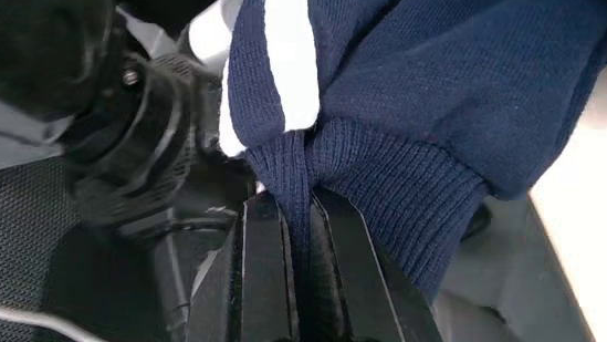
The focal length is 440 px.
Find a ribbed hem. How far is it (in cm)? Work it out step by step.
Location: (417, 197)
Edge pixels: (333, 119), (458, 241)
Size in the image = sqrt((458 - 333)^2 + (241 - 119)^2) = 175 px
True size ≈ 3.8 cm
Depth = focal length * true size / size in the image = 440 * 3.8 / 175 = 9.6 cm
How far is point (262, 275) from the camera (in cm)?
6.8
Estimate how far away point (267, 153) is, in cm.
8.8
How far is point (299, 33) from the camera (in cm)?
9.0
